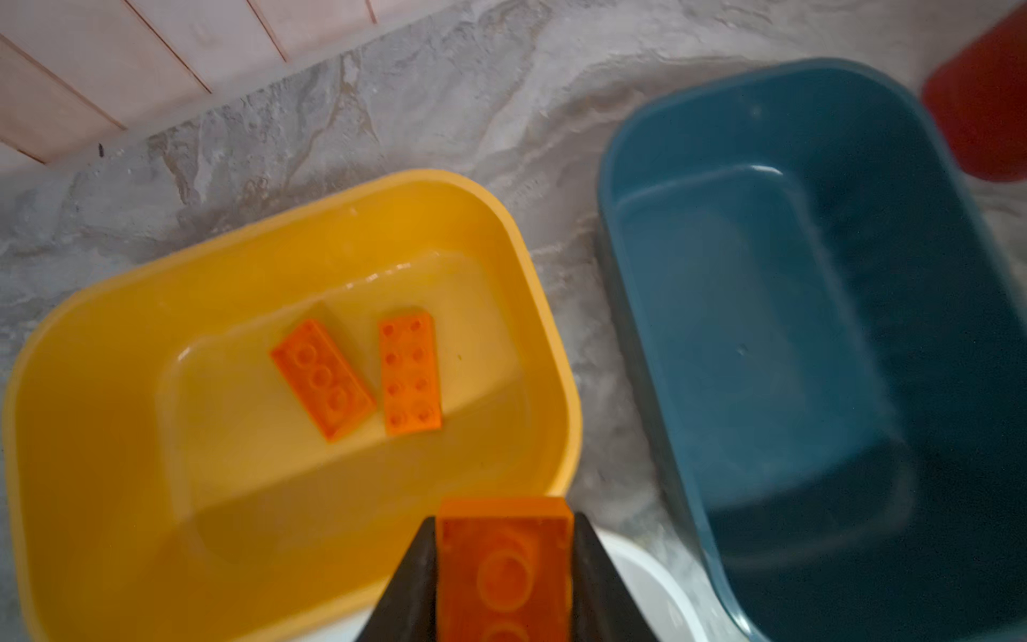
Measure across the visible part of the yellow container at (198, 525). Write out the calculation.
Physical span ~ 16.6 cm
Edges: (204, 243), (343, 613)
Span in the image = sqrt((343 - 204)**2 + (613 - 243)**2) = 395 px
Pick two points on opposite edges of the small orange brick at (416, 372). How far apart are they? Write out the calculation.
Physical span ~ 3.2 cm
Edges: (382, 375), (437, 371)
Span in the image = sqrt((437 - 382)**2 + (375 - 371)**2) = 55 px
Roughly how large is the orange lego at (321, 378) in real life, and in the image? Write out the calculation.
Physical span ~ 6.6 cm
Edges: (290, 333), (355, 427)
Span in the image = sqrt((355 - 290)**2 + (427 - 333)**2) = 114 px
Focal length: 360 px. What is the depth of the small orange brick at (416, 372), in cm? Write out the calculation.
Distance = focal length * physical span / span in the image = 360 * 3.2 / 55 = 20.9 cm
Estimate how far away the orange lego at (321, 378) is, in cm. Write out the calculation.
Distance = focal length * physical span / span in the image = 360 * 6.6 / 114 = 20.8 cm
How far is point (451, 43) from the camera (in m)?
0.263
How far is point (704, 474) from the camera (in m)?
0.203
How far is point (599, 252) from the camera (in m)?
0.224
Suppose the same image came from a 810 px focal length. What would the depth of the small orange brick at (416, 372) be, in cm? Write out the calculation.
Distance = focal length * physical span / span in the image = 810 * 3.2 / 55 = 47.1 cm
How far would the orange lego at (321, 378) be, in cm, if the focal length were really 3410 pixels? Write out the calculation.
Distance = focal length * physical span / span in the image = 3410 * 6.6 / 114 = 197.4 cm
